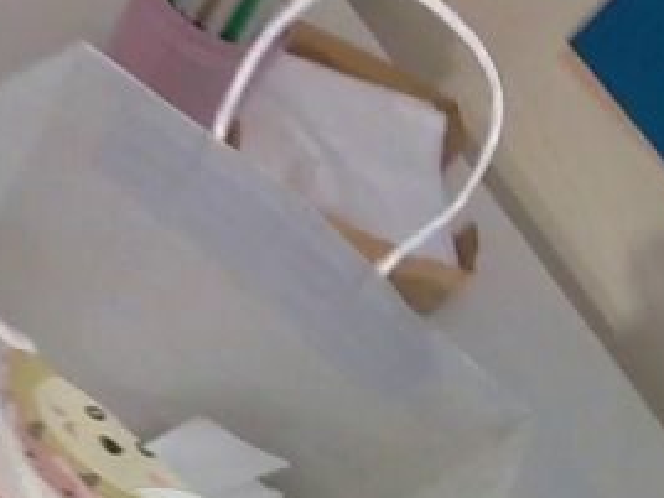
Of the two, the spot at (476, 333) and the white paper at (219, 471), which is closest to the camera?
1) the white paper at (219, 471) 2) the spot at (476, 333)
1)
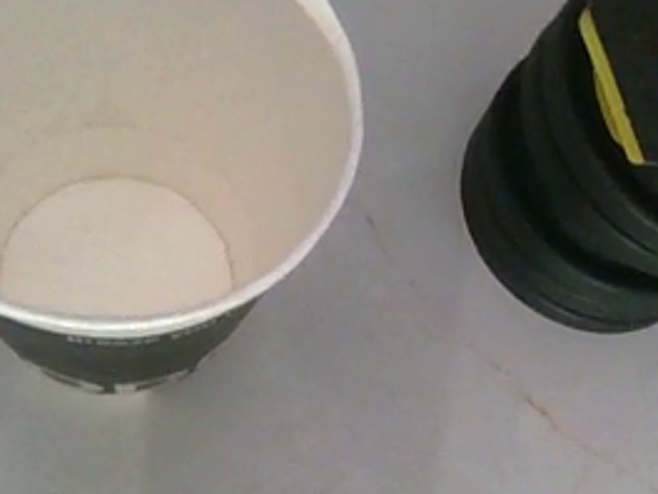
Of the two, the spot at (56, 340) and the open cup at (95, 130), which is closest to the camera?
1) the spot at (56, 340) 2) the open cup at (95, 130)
1)
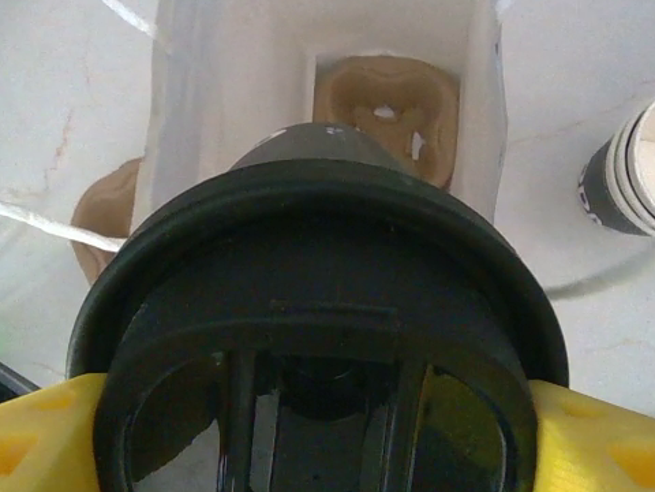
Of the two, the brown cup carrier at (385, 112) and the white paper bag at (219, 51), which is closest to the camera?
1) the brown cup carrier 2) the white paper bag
2)
